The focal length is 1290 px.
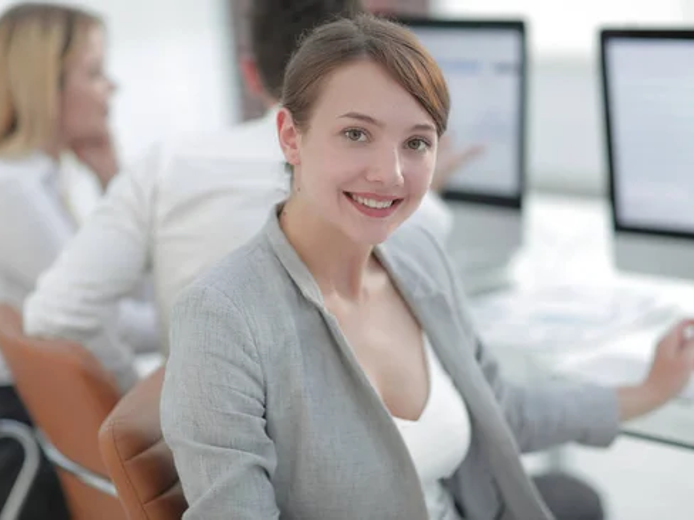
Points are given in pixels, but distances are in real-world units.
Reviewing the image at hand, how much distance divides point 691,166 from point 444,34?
2.31 ft

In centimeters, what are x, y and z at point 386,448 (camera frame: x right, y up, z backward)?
(5, -22, -151)

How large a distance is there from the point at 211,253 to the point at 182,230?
2.3 inches

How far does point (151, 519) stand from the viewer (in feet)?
4.77

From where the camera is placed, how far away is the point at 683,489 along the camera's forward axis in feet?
10.3

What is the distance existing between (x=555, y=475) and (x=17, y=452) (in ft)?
3.21

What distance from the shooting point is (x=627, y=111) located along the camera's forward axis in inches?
94.6

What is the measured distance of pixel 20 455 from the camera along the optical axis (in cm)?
237

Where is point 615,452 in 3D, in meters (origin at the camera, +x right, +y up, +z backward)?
(0.71, -0.51, -3.39)

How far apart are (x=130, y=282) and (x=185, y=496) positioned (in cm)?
62

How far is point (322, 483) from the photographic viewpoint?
4.84 ft

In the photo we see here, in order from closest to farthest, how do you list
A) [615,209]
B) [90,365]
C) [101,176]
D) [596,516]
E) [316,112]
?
1. [316,112]
2. [90,365]
3. [596,516]
4. [615,209]
5. [101,176]

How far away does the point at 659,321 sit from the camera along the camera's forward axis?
2.32 m

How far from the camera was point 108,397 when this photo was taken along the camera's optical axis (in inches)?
69.0

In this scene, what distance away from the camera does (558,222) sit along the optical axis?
314 cm

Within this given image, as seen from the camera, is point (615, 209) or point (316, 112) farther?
point (615, 209)

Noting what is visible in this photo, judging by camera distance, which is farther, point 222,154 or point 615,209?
point 615,209

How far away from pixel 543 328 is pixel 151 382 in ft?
2.91

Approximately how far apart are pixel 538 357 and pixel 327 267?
0.71 metres

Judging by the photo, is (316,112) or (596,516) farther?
(596,516)

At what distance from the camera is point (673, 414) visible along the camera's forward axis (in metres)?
1.90

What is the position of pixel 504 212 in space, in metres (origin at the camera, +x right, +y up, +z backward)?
(0.35, 0.11, -2.83)

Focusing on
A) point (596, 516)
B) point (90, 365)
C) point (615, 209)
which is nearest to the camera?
point (90, 365)
